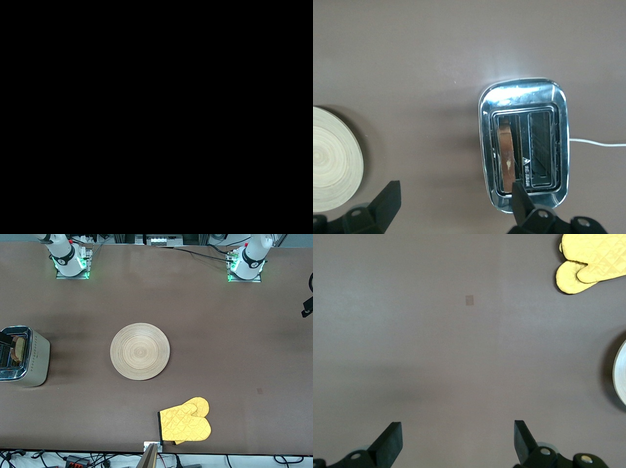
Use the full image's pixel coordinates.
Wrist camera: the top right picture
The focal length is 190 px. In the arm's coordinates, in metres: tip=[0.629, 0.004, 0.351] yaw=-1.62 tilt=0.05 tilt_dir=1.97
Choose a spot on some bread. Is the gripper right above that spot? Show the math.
Bread: at (508, 156)
Where the gripper would land: (471, 121)
Gap right in the picture ≈ 0.067 m
Gap up in the picture ≈ -0.027 m
Picture right, in the arm's axes = (cos(yaw), sin(yaw)) = (cos(-1.62), sin(-1.62)) = (-0.049, -0.999)
Picture up, in the arm's axes = (-sin(yaw), cos(yaw)) = (0.999, -0.049)
Move = gap right × picture right + gap up × picture up = 0.067 × (-0.049, -0.999) + (-0.027) × (0.999, -0.049) = (-0.030, -0.066) m
Goal = tip + move = (0.629, 0.004) + (-0.030, -0.066) = (0.599, -0.062) m
Distance to move = √((-0.030)² + (-0.066)²) = 0.072 m
Lined up (within 0.02 m)? 0.072 ≥ 0.02, so no
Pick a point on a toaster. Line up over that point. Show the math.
Toaster: at (523, 95)
Where the gripper would land: (471, 121)
Gap right in the picture ≈ 0.094 m
Gap up in the picture ≈ 0.074 m
Picture right, in the arm's axes = (cos(yaw), sin(yaw)) = (cos(-1.62), sin(-1.62)) = (-0.049, -0.999)
Picture up, in the arm's axes = (-sin(yaw), cos(yaw)) = (0.999, -0.049)
Move = gap right × picture right + gap up × picture up = 0.094 × (-0.049, -0.999) + 0.074 × (0.999, -0.049) = (0.069, -0.098) m
Goal = tip + move = (0.629, 0.004) + (0.069, -0.098) = (0.698, -0.094) m
Distance to move = √(0.069² + (-0.098)²) = 0.120 m
Lined up already (within 0.02 m)? 0.120 ≥ 0.02, so no
